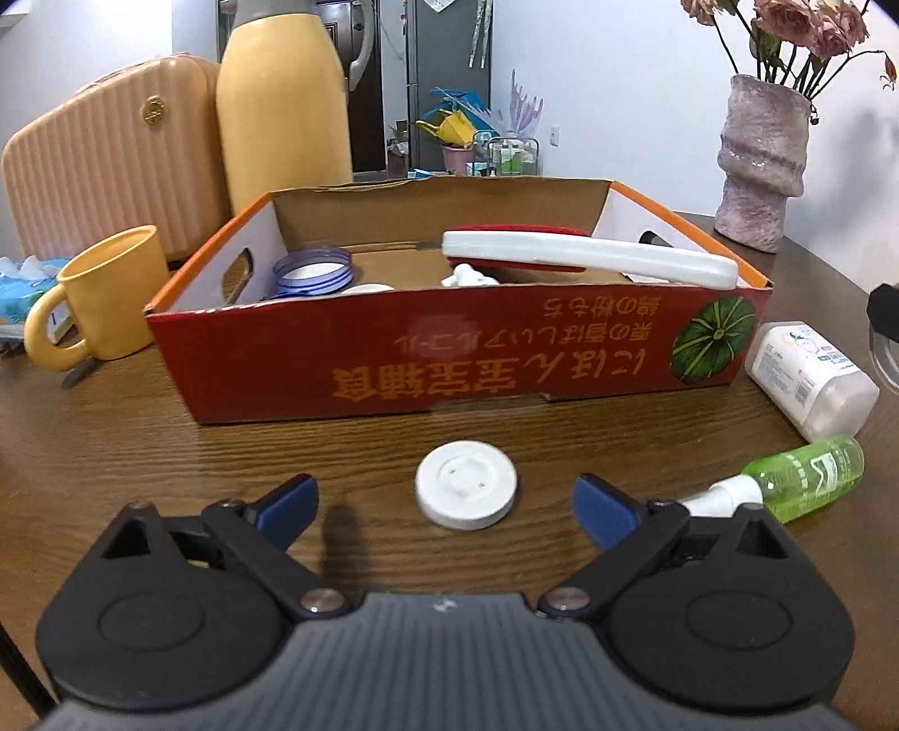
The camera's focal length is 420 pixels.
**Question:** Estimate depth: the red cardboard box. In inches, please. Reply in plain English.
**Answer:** The distance from the camera to the red cardboard box is 7.5 inches.

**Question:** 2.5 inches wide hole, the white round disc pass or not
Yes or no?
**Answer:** Yes

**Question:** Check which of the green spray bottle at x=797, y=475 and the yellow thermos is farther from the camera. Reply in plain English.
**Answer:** From the camera's viewpoint, the farther of the green spray bottle at x=797, y=475 and the yellow thermos is the yellow thermos.

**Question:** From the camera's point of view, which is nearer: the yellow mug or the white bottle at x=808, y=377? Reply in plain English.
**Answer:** Depth-wise, of the yellow mug and the white bottle at x=808, y=377, the nearer is the white bottle.

